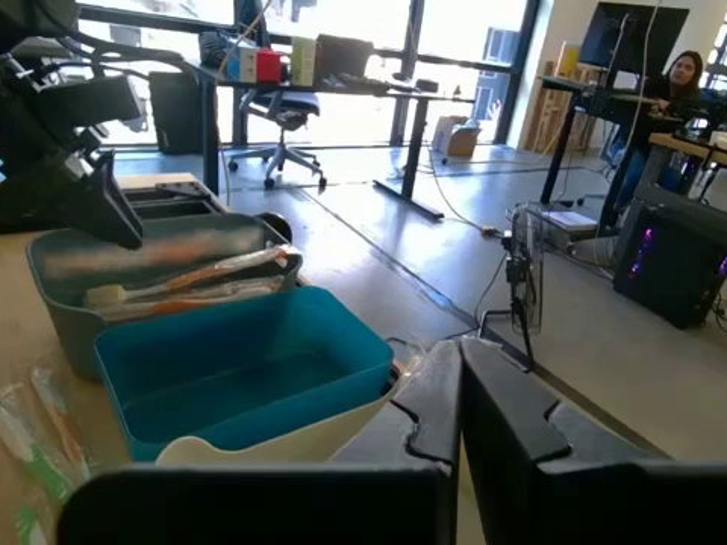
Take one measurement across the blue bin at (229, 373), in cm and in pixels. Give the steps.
Real span ≈ 20.8 cm
Edge pixels: (113, 401), (387, 344)
Span in the image = √((387 − 113)² + (401 − 344)²) = 280 px
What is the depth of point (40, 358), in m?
0.394
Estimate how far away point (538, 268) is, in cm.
199.1
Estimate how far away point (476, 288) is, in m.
2.465
